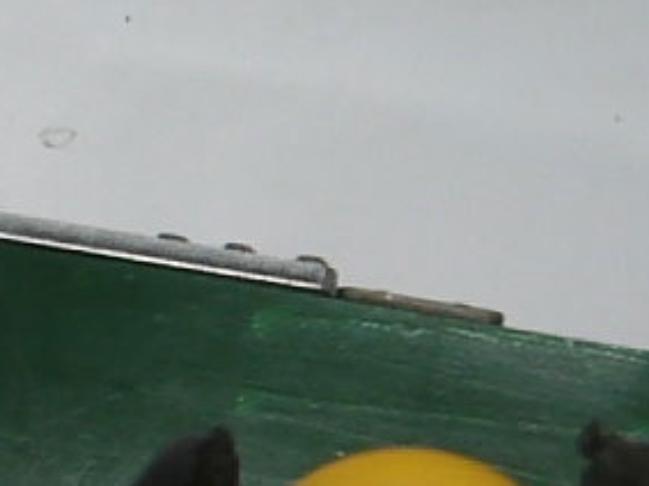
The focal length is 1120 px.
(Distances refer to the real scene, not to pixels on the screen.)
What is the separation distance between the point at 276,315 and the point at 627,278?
11.2cm

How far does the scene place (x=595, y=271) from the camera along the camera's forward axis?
285mm

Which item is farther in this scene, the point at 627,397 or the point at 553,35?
the point at 553,35

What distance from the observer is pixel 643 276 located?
0.284 metres

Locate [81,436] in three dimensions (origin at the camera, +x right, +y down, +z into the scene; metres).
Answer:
(-0.044, 0.035, 0.207)

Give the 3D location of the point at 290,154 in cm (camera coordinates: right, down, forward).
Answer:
(-0.9, -2.3, 30.0)

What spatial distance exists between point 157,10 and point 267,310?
0.442ft

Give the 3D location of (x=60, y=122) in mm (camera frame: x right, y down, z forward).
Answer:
(-70, -32, 306)

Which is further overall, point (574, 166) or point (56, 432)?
point (574, 166)

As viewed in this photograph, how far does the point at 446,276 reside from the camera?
286 millimetres

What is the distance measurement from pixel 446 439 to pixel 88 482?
64 millimetres

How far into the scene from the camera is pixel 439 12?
31.5cm

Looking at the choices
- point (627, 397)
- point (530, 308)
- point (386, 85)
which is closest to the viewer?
point (627, 397)

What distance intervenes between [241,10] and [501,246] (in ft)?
0.325

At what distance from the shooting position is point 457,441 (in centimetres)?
20.3

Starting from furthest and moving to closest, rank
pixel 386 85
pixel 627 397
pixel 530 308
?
pixel 386 85 > pixel 530 308 > pixel 627 397

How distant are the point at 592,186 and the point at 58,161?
5.54 inches

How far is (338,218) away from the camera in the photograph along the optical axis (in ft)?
0.962

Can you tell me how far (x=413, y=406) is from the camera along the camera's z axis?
206 mm

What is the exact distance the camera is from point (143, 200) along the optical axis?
0.297 meters

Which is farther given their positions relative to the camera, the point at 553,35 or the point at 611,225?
the point at 553,35

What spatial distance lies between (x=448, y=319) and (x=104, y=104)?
13.6 centimetres

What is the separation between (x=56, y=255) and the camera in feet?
0.717
